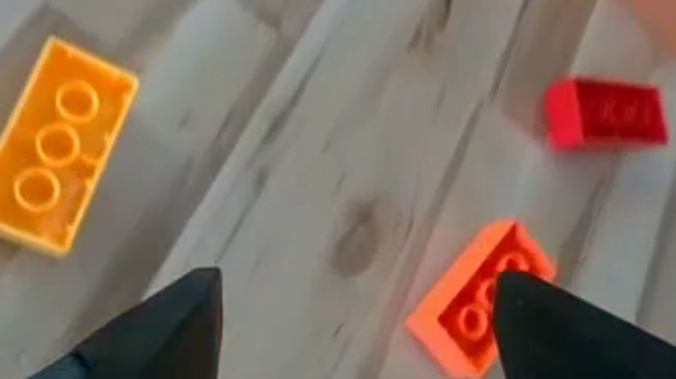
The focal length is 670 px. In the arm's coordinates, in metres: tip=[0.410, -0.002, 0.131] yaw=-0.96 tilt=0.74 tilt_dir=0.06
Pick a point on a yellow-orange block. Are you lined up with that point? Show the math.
Yellow-orange block: pixel (42, 174)
Where the gripper would land if lowered straight down: (164, 338)
Error right in the picture ≈ -0.046 m
Error up in the picture ≈ 0.049 m
Picture right, in the arm's axes = (cos(yaw), sin(yaw)) = (cos(-0.96), sin(-0.96)) = (0.574, -0.819)
Picture up, in the arm's axes = (-sin(yaw), cos(yaw)) = (0.819, 0.574)
Move = error right × picture right + error up × picture up = -0.046 × (0.574, -0.819) + 0.049 × (0.819, 0.574) = (0.014, 0.066) m
Target = tip + move = (0.410, -0.002) + (0.014, 0.066) = (0.424, 0.064) m
Length of the move = √(0.014² + 0.066²) = 0.067 m
Lined up (within 0.02 m)? 0.067 ≥ 0.02, so no
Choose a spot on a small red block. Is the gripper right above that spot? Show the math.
Small red block: pixel (604, 112)
Where the gripper would land if lowered straight down: (164, 338)
Error right in the picture ≈ 0.207 m
Error up in the picture ≈ 0.111 m
Picture right, in the arm's axes = (cos(yaw), sin(yaw)) = (cos(-0.96), sin(-0.96)) = (0.574, -0.819)
Picture up, in the arm's axes = (-sin(yaw), cos(yaw)) = (0.819, 0.574)
Move = error right × picture right + error up × picture up = 0.207 × (0.574, -0.819) + 0.111 × (0.819, 0.574) = (0.210, -0.106) m
Target = tip + move = (0.410, -0.002) + (0.210, -0.106) = (0.620, -0.108) m
Length of the move = √(0.210² + (-0.106)²) = 0.235 m
Lined up (within 0.02 m)? 0.235 ≥ 0.02, so no
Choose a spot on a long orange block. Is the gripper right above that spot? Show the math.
Long orange block: pixel (450, 322)
Where the gripper would land if lowered straight down: (164, 338)
Error right in the picture ≈ 0.113 m
Error up in the picture ≈ 0.008 m
Picture right, in the arm's axes = (cos(yaw), sin(yaw)) = (cos(-0.96), sin(-0.96)) = (0.574, -0.819)
Picture up, in the arm's axes = (-sin(yaw), cos(yaw)) = (0.819, 0.574)
Move = error right × picture right + error up × picture up = 0.113 × (0.574, -0.819) + 0.008 × (0.819, 0.574) = (0.071, -0.088) m
Target = tip + move = (0.410, -0.002) + (0.071, -0.088) = (0.481, -0.090) m
Length of the move = √(0.071² + (-0.088)²) = 0.113 m
Lined up (within 0.02 m)? 0.113 ≥ 0.02, so no
